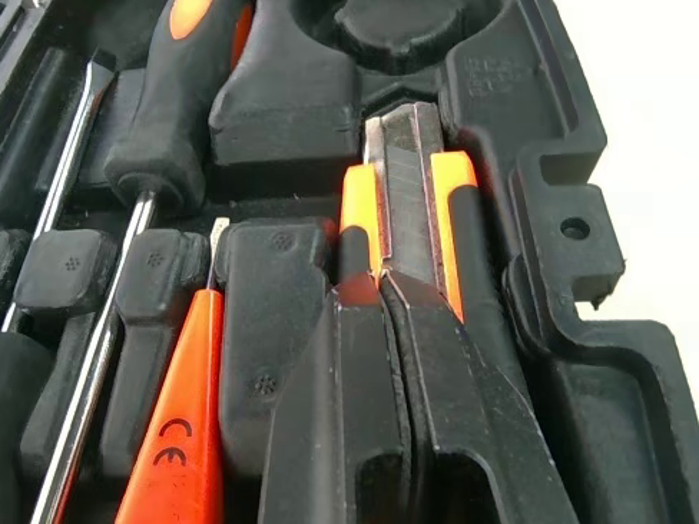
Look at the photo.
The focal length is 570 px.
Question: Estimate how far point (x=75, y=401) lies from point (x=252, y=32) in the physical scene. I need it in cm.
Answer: 10.2 centimeters

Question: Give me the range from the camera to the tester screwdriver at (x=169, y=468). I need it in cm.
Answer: 8.9 centimeters

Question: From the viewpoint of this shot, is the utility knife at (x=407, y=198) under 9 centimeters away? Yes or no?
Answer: no

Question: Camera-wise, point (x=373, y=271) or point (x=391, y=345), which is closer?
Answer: point (x=391, y=345)

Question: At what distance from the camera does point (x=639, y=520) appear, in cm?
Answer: 7.7 centimeters

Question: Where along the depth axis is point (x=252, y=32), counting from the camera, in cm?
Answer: 14.9 centimeters

